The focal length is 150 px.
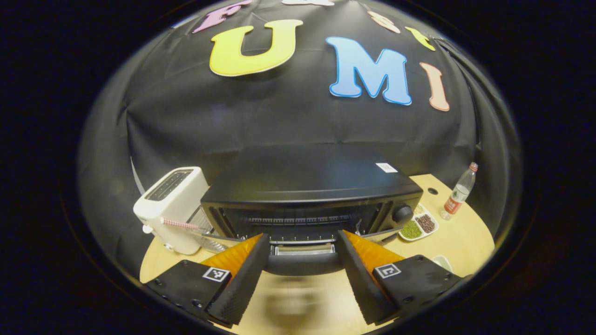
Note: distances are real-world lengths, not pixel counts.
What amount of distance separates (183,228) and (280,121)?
425mm

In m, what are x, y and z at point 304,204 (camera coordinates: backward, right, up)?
(-0.169, 0.007, -0.045)

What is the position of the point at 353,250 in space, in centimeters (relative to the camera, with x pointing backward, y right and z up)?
(-9.9, 4.4, -7.4)

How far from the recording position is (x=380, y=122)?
1.463 feet

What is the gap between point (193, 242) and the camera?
24.8cm

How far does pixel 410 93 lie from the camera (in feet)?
1.225

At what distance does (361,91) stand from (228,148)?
50.3 centimetres

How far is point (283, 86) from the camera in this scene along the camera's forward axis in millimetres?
384

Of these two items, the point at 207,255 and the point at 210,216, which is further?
the point at 207,255

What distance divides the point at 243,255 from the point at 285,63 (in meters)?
0.513

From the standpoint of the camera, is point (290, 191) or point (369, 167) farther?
point (369, 167)

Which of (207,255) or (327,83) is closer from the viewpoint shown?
(207,255)

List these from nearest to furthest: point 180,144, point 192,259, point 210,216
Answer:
point 210,216 < point 192,259 < point 180,144

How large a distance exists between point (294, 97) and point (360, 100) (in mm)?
219

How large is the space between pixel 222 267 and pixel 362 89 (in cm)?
56.5

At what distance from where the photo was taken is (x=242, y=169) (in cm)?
25.5

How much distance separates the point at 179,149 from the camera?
0.446 metres

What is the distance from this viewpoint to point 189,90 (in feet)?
1.127

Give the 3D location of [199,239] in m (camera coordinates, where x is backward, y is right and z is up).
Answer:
(-0.246, -0.222, -0.176)

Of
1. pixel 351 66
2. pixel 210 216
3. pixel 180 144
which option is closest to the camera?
pixel 210 216

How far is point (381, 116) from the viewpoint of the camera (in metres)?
0.434

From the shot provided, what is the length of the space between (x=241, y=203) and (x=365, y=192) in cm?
15.7

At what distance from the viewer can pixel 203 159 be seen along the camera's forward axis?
484 mm
